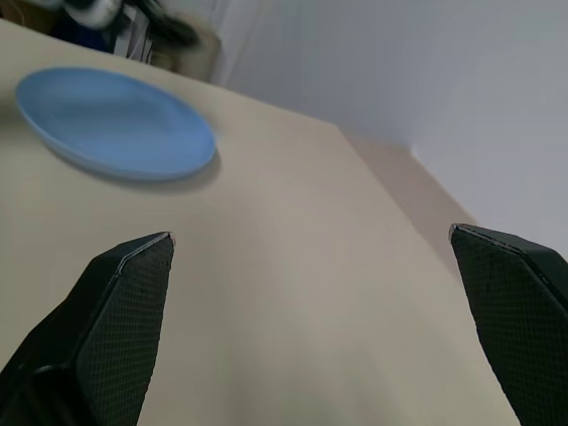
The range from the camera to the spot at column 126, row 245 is 8.2 cm.
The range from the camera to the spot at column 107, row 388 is 6.3 cm.
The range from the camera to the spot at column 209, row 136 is 47.6 cm.
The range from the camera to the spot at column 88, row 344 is 5.8 cm.
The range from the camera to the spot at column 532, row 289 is 7.0 cm.
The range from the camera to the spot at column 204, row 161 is 43.3 cm.
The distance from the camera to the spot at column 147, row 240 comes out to 8.8 cm.
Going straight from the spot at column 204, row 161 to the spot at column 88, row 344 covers 38.6 cm.
